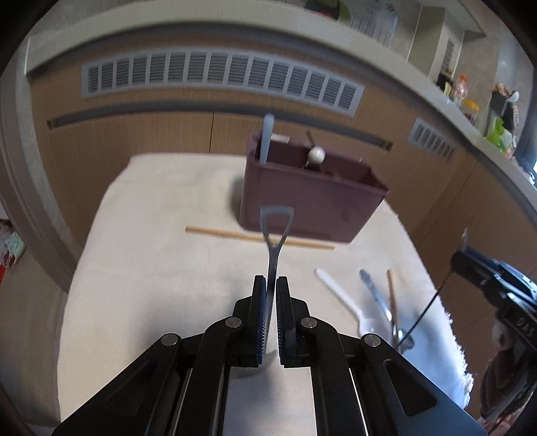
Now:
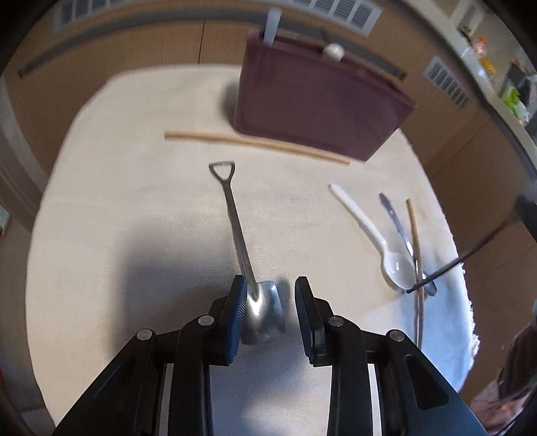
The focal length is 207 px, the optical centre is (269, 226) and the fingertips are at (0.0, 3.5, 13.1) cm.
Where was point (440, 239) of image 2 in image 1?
[421, 299]
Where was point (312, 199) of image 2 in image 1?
[300, 284]
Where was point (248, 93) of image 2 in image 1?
[249, 200]
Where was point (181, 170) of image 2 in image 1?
[200, 261]
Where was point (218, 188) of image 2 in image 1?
[229, 279]
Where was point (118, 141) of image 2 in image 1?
[147, 227]
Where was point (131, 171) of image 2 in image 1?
[161, 256]
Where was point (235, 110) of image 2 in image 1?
[241, 210]
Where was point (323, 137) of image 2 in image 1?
[310, 229]
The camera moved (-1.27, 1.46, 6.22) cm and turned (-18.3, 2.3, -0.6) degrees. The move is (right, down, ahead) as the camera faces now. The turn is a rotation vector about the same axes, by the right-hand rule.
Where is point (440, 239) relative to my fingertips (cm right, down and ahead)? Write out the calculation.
Same point in image 1: (421, 299)
Lens distortion: too large to triangulate
Depth ≈ 21.4 cm
Right of the camera ≈ 24.0 cm
Down from the camera ≈ 1.8 cm
From the fingertips = (right, down, depth) − fingertips = (24.0, 1.8, 21.4) − (0.0, 3.5, 13.1) = (24.0, -1.7, 8.3) cm
Between the fingers? no
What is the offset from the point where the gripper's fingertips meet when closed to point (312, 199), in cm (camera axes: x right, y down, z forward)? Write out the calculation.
Same point in image 1: (300, 284)
Lens distortion: small
Without the rotation = (300, 284) rotated by (18.3, -2.3, 0.6) degrees = (290, 217)
Disparity in x = 290 − 312 = -22 px
Pixels from centre = 290 − 269 = 21 px
Depth = (focal length × move right − pixels from centre × move ahead) ÷ disparity = (207 × (-1.27) − 21 × 6.22) ÷ (-22) = (-262.89 − 130.62) ÷ (-22) = -393.51 ÷ (-22) = 17.9 cm
Right of the camera ≈ 3.9 cm
Down from the camera ≈ -2.5 cm
From the fingertips = (right, down, depth) − fingertips = (3.9, -2.5, 17.9) − (0.0, 3.5, 13.1) = (3.9, -6.0, 4.8) cm
Between the fingers? no
